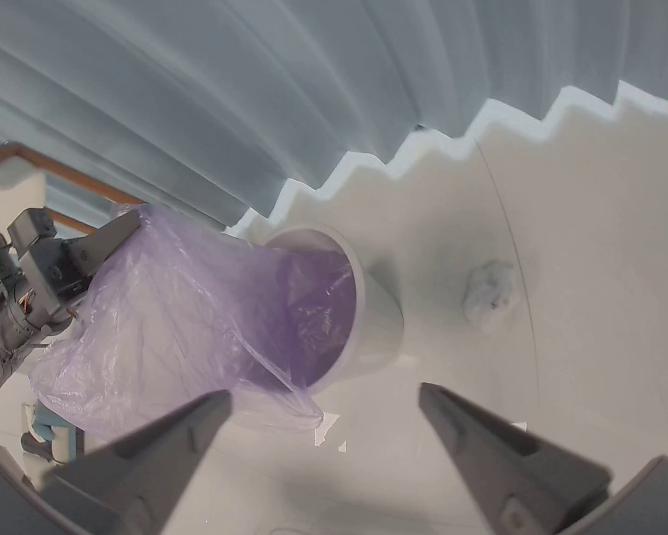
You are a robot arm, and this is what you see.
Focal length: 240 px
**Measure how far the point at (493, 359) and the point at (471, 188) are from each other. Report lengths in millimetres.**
317 mm

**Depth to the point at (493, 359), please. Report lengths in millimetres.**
316 mm

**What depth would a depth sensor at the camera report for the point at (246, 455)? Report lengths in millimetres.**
499 mm

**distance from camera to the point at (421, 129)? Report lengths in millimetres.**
537 mm

